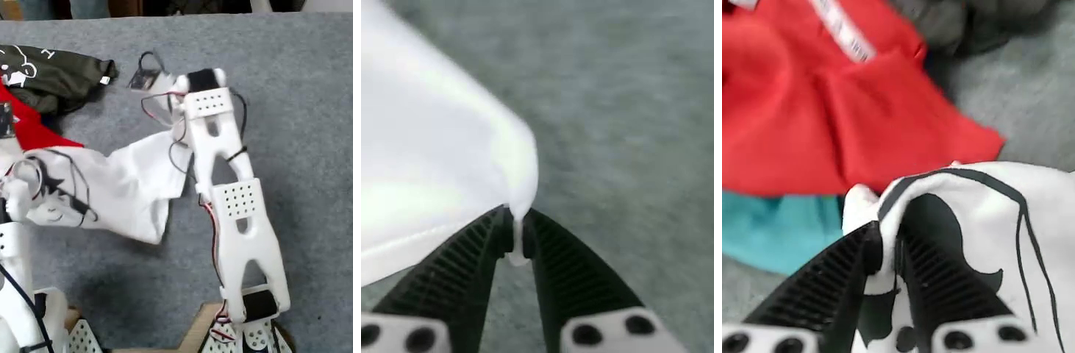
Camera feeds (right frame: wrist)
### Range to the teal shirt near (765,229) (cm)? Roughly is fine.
21 cm.

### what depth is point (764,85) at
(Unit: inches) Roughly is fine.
7 in.

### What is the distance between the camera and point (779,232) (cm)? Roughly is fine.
21 cm.

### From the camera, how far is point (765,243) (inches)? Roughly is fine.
8 in.

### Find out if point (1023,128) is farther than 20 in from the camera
No.

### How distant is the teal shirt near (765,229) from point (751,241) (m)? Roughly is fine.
0.01 m.

